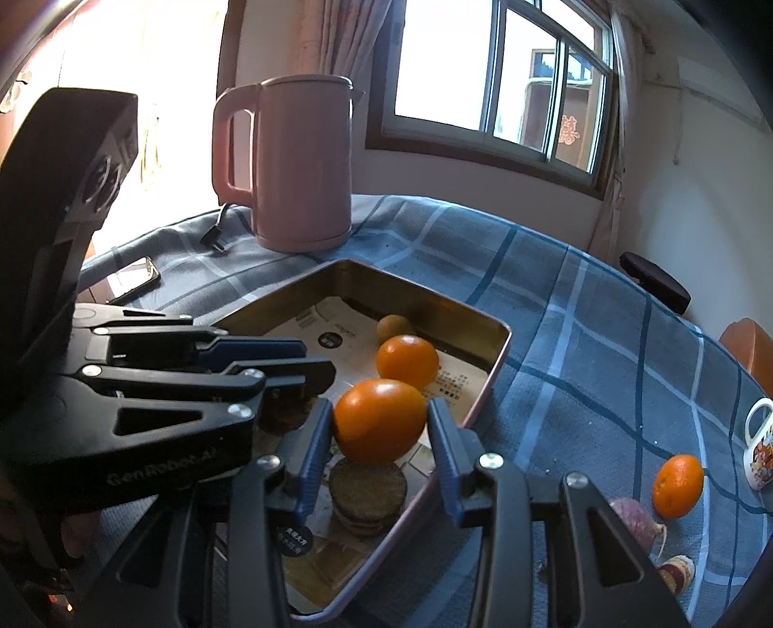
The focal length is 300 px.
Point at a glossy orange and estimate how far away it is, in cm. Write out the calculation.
Pixel: (406, 358)
Opposite edges: (378, 350), (438, 368)
Apparent span = sqrt((438 - 378)**2 + (368 - 350)**2) = 63 px
Actual span ~ 4.0 cm
Distance from the camera = focal length * actual span / apparent span = 300 * 4.0 / 63 = 19.0 cm
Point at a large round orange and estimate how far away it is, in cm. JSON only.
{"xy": [379, 417], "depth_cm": 10.3}
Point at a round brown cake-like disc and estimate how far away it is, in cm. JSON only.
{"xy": [368, 495], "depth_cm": 10.7}
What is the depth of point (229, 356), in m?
0.125
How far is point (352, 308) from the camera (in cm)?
25.8
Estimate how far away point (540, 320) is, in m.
0.269
